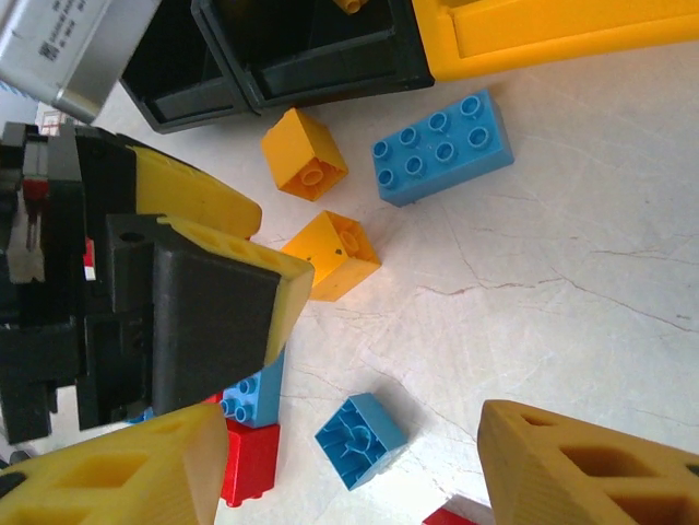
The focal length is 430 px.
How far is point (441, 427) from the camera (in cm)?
20.5
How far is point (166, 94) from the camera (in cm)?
31.1
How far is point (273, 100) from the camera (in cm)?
25.4
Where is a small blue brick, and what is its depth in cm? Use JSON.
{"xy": [360, 441], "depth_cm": 21.7}
